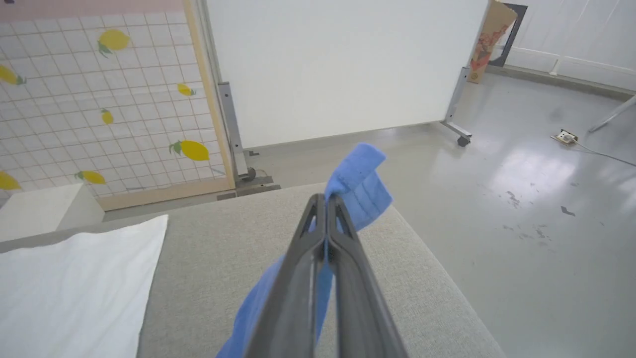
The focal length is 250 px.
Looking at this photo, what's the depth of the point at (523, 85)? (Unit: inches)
82.7
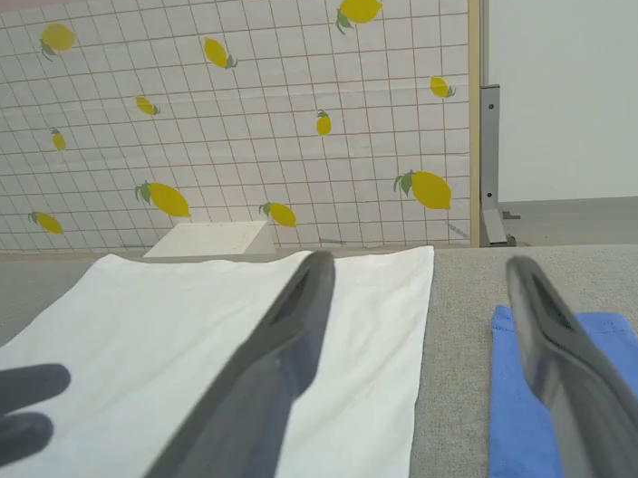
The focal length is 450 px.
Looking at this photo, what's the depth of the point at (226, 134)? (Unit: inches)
38.2
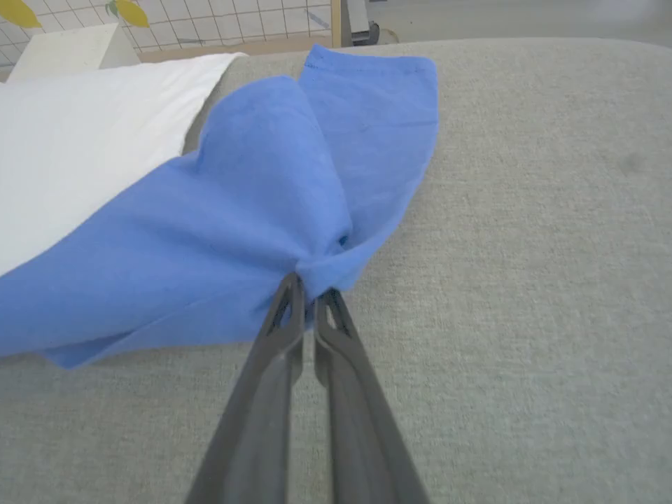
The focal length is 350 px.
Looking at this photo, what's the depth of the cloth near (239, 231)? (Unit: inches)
6.1
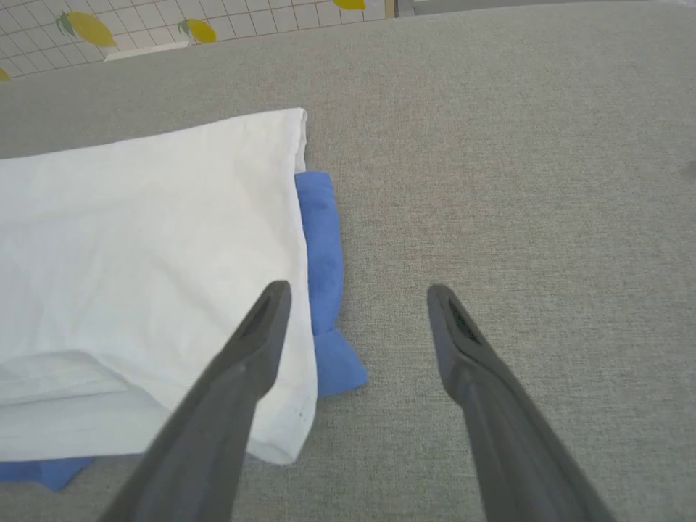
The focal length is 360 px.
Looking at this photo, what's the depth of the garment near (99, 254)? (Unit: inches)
8.0
